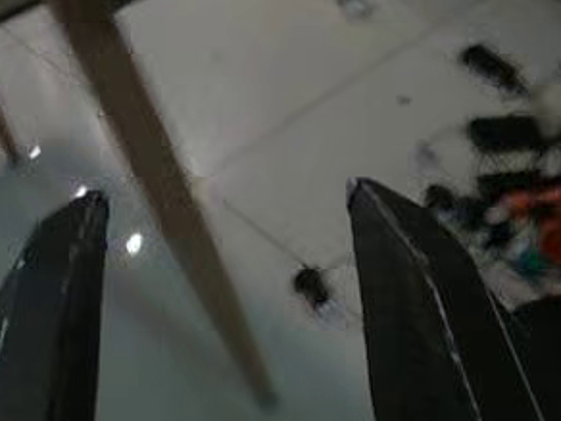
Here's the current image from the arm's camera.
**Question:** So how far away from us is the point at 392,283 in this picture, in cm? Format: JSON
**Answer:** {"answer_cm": 9.5}

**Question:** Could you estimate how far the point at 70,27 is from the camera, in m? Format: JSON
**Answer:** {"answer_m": 0.519}

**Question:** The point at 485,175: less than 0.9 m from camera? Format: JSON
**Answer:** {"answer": false}

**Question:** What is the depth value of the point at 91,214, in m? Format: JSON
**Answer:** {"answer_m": 0.095}

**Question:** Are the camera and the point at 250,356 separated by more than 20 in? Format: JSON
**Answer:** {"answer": true}

